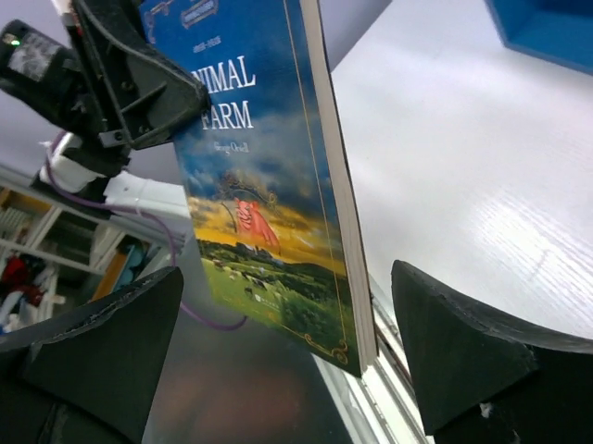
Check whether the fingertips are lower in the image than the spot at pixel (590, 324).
No
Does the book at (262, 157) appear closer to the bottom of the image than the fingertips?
No
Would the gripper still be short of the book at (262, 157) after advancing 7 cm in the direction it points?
No
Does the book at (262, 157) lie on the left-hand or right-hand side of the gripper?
left
